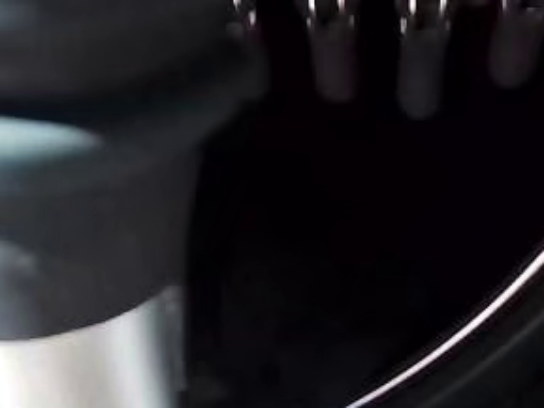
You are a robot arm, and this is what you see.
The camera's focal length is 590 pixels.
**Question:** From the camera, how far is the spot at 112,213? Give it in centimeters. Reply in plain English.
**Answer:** The camera sees the spot at 112,213 at a depth of 6.4 centimeters.

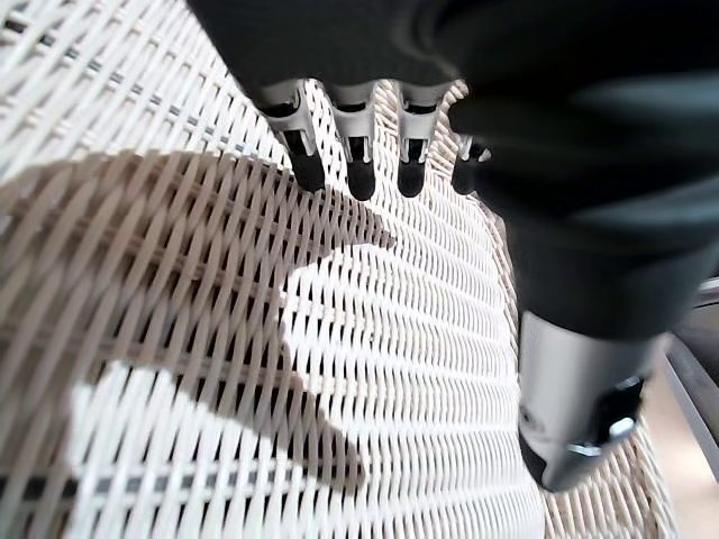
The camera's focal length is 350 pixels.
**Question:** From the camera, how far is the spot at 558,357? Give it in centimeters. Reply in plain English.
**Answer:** The camera sees the spot at 558,357 at a depth of 6.6 centimeters.

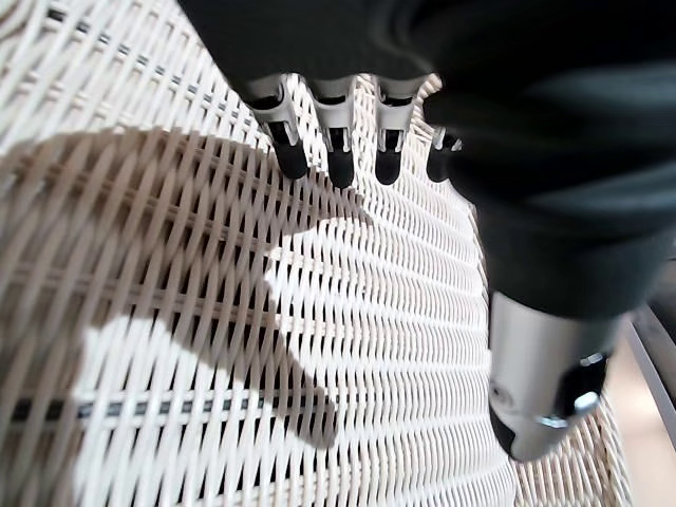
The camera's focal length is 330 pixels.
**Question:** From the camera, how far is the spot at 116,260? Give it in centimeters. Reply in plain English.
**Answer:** The camera sees the spot at 116,260 at a depth of 9.4 centimeters.

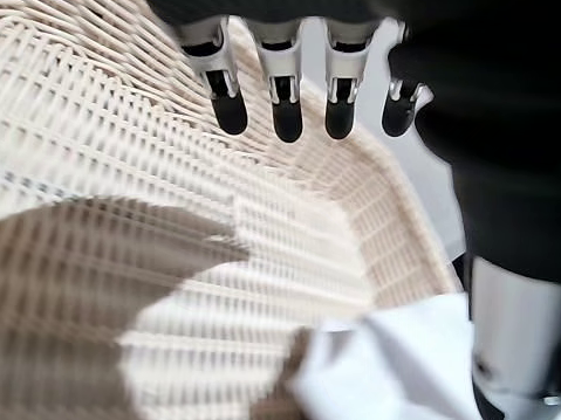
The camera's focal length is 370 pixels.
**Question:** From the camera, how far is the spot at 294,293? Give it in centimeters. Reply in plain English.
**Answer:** The camera sees the spot at 294,293 at a depth of 22.1 centimeters.

